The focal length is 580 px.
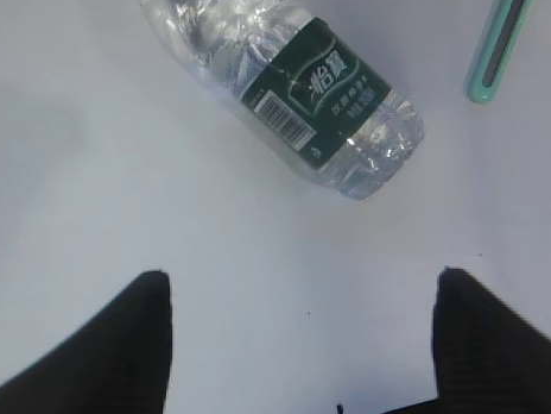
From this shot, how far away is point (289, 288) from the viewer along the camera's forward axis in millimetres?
335

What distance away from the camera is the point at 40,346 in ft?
1.061

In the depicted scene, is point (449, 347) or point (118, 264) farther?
point (118, 264)

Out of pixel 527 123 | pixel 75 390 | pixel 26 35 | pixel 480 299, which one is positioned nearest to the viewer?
pixel 75 390

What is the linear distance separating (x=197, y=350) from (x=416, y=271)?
0.131 m

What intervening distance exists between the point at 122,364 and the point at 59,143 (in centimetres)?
25.2

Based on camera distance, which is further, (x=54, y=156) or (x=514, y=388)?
(x=54, y=156)

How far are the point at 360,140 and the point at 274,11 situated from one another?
7.6cm

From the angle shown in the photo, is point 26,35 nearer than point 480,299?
No

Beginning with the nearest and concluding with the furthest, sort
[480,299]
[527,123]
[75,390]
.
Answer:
[75,390] < [480,299] < [527,123]

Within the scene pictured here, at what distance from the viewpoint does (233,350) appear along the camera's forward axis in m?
0.334

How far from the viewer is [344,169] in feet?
0.947

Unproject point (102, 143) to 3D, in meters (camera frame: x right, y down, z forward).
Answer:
(-0.095, -0.035, 0.322)

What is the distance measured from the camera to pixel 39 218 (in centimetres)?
32.1

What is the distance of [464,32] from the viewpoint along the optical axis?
34.1cm

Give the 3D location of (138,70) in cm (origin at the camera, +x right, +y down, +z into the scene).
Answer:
(-7.6, -7.6, 32.3)

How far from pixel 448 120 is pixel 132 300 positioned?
0.909ft

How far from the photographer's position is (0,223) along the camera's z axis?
31.9cm

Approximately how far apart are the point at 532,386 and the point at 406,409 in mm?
282

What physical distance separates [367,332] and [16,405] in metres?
0.282

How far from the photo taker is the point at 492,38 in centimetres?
33.8

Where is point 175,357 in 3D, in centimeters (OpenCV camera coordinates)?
(-5.5, 8.1, 33.1)

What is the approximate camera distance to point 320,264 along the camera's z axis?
0.337m
